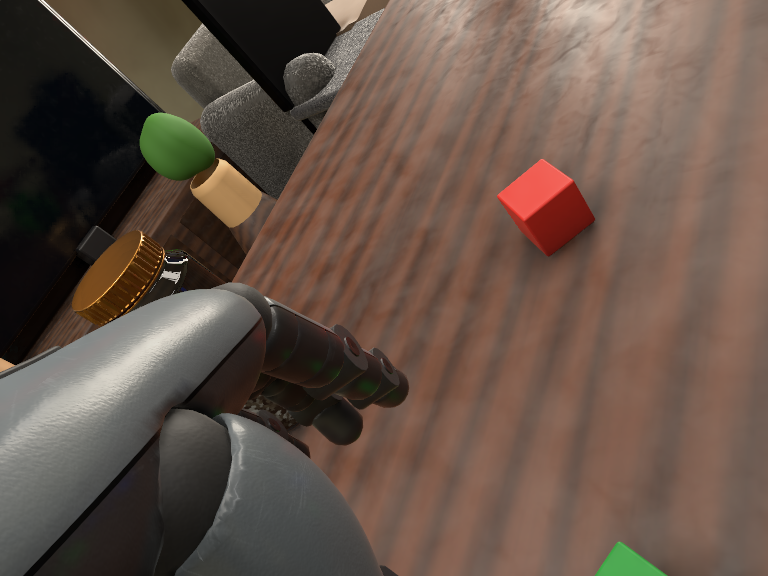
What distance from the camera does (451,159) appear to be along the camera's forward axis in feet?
2.176

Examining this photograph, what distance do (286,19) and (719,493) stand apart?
75.03 inches

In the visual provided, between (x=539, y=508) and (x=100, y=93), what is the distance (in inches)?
92.60

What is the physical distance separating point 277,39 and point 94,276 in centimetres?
157.9

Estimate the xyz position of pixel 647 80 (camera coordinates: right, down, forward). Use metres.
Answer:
(0.249, -0.196, 0.541)

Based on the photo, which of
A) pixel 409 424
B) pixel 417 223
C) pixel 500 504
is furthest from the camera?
pixel 417 223

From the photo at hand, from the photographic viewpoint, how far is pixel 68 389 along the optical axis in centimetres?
7.4

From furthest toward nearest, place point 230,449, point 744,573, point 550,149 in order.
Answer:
point 550,149 > point 744,573 > point 230,449

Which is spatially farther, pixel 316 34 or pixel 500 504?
pixel 316 34

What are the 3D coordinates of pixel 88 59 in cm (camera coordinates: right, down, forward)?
(-112.1, -86.7, 216.7)

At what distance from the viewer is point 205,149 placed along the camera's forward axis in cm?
170.6

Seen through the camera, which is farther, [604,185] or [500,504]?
[604,185]

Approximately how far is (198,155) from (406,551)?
1521 mm

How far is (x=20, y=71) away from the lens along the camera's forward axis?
1992mm

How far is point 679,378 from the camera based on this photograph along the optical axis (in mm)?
361

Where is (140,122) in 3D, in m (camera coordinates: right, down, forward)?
(-0.981, -0.667, 2.303)

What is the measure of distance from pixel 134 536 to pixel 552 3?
814 millimetres

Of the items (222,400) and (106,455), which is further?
(222,400)

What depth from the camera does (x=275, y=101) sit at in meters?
1.852

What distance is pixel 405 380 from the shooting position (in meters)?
0.209

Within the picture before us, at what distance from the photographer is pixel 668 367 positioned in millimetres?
369

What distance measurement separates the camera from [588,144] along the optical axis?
538 millimetres

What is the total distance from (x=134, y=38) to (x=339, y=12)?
2259mm
